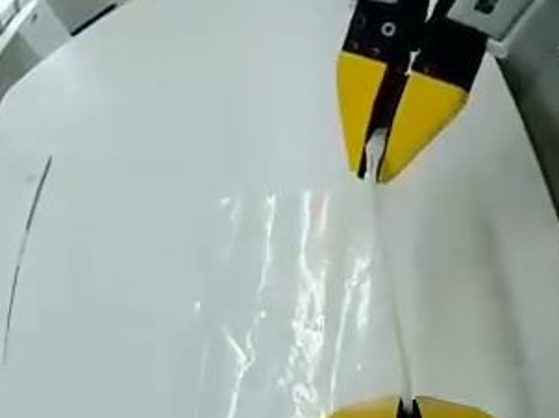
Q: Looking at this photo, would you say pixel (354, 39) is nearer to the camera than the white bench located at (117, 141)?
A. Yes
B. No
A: A. Yes
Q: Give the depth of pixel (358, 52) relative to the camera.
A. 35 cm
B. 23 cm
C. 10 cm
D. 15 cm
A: D. 15 cm
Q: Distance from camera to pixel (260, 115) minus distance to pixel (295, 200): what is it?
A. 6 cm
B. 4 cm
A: A. 6 cm
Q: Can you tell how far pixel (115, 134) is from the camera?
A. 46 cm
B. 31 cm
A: A. 46 cm
